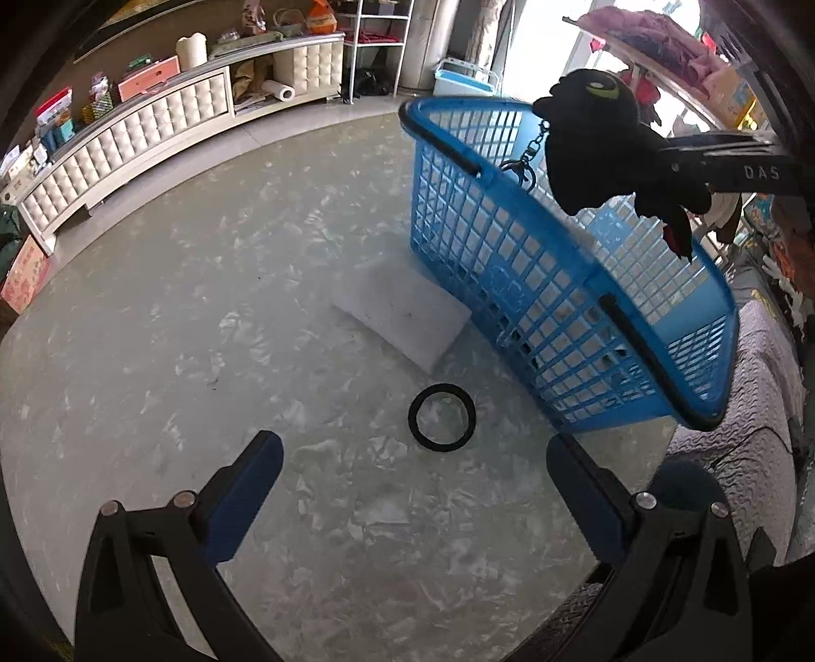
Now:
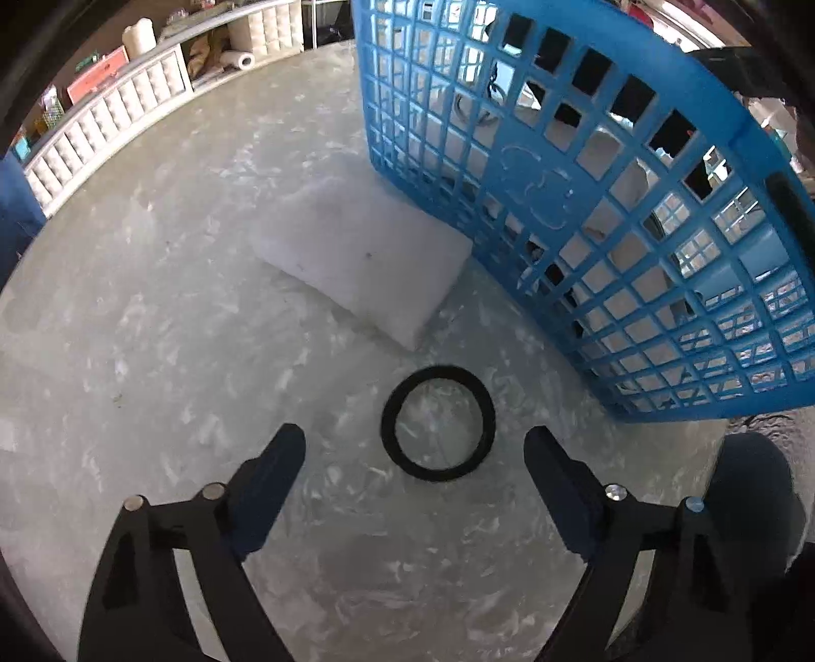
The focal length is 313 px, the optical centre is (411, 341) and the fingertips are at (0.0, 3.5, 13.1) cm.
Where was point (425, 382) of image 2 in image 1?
[435, 393]
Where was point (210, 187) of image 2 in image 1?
[289, 240]
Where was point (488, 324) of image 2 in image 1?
[477, 363]
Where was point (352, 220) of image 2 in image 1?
[399, 290]
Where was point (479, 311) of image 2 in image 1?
[472, 355]
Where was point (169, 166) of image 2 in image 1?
[249, 211]
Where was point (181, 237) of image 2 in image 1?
[270, 276]
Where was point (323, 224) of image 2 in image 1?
[380, 290]
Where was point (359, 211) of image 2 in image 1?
[404, 285]
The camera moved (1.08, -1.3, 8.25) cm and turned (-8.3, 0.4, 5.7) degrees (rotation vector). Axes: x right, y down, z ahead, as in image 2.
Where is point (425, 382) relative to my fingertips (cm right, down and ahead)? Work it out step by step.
Same point in image 1: (435, 393)
Lens distortion: small
Corrected for the turn = (435, 393) rotated by (8.3, -0.4, -5.7) degrees = (435, 345)
Parallax in y = 345 − 382 = -37 px
Pixels from centre = 345 − 341 = 4 px
Depth = (focal length × move down − pixels from centre × move ahead) / parallax = (313 × (-1.3) − 4 × 8.25) / (-37) = (-406.9 − 33) / (-37) = -439.9 / (-37) = 11.9 cm
Right of the camera = (x − centre x) × depth / focal length = (425 − 411) × 11.9 / 313 = 0.5 cm
Down from the camera = (y − centre y) × depth / focal length = (382 − 341) × 11.9 / 313 = 1.6 cm
From the fingertips = (right, down, depth) − fingertips = (0.5, 1.6, 11.9) − (0.0, 3.5, 13.1) = (0.5, -1.9, -1.2) cm
Is that point where the fingertips would close? no
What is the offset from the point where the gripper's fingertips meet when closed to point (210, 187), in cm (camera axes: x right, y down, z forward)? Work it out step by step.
Same point in image 1: (289, 240)
Lens distortion: too large to triangulate
Depth ≈ 15.1 cm
Right of the camera ≈ -12.8 cm
Down from the camera ≈ -9.8 cm
From the fingertips = (right, down, depth) − fingertips = (-12.8, -9.8, 15.1) − (0.0, 3.5, 13.1) = (-12.8, -13.3, 2.0) cm
Is that point where the fingertips would close? no
